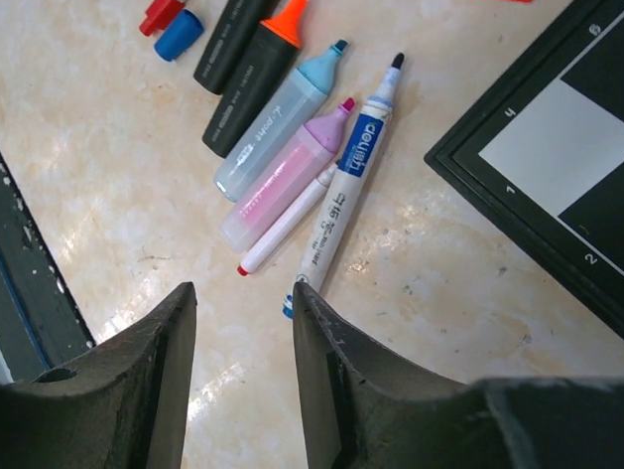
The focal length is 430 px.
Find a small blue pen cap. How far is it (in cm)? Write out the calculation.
Location: (184, 31)
Edges: (161, 57), (196, 16)
Apparent size = sqrt((196 - 161)^2 + (57 - 16)^2) = 54 px
True size ≈ 3.3 cm
Depth = focal length * true size / apparent size = 430 * 3.3 / 54 = 26.3 cm
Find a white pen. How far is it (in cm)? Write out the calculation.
Location: (368, 131)
Edges: (338, 163), (367, 175)
Apparent size = sqrt((367 - 338)^2 + (175 - 163)^2) = 31 px
True size ≈ 1.5 cm
Depth = focal length * true size / apparent size = 430 * 1.5 / 31 = 20.8 cm
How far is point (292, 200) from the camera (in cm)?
22.9
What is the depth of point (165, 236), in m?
0.293
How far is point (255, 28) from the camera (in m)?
0.238
